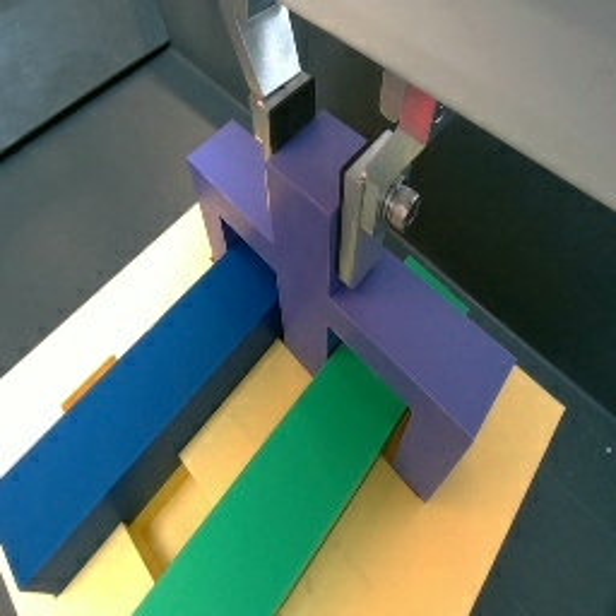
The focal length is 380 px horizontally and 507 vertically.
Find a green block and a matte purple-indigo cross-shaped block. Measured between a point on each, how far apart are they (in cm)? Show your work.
Green block: at (253, 549), depth: about 14.5 cm
Matte purple-indigo cross-shaped block: at (448, 371), depth: about 13.2 cm
Offset across the image: about 8.8 cm
Depth offset = 14.5 - 13.2 = 1.3 cm
Total distance = sqrt(offset across the image^2 + depth offset^2) = sqrt(8.8^2 + 1.3^2) = 8.9 cm
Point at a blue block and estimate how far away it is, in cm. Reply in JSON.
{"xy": [107, 458], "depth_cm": 16.0}
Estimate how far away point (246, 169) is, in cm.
18.0
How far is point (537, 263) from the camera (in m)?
0.24
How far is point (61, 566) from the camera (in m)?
0.15
